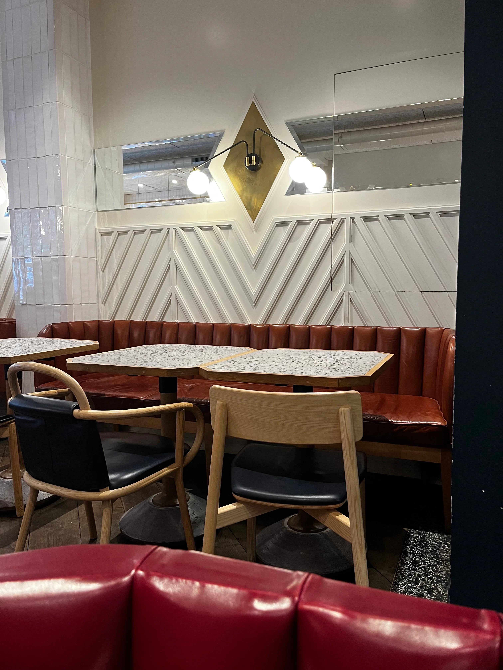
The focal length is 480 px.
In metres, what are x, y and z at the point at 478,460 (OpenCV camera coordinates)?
(0.51, 0.28, 1.07)

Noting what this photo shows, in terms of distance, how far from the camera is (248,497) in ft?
4.92

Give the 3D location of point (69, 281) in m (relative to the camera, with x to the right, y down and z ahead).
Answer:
(-1.55, -0.46, 4.08)

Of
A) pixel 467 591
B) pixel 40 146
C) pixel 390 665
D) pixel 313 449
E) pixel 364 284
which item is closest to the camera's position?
pixel 390 665

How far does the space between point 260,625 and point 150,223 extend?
396 cm

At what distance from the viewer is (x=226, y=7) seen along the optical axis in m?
3.76

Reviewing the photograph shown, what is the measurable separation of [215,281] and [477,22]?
3.00 metres

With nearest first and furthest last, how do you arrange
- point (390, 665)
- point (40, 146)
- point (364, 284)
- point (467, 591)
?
point (390, 665) → point (467, 591) → point (364, 284) → point (40, 146)

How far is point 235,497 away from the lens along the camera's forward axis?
1515mm

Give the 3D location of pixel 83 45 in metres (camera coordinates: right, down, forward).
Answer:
(-1.46, -2.51, 4.16)

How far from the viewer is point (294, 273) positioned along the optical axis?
3.65 meters

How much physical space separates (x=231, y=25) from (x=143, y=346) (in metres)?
2.74

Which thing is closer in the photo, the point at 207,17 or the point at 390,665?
the point at 390,665

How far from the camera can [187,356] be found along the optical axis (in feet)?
7.57

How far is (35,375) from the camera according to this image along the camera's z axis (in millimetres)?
3705

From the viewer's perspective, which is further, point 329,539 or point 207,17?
point 207,17

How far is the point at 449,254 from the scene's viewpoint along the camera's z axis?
3180mm

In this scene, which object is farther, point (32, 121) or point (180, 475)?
point (32, 121)

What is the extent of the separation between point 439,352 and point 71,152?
3368mm

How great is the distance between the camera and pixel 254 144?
373 cm

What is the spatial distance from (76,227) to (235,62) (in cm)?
188

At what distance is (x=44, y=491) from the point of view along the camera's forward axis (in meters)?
1.73

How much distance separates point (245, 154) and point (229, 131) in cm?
26
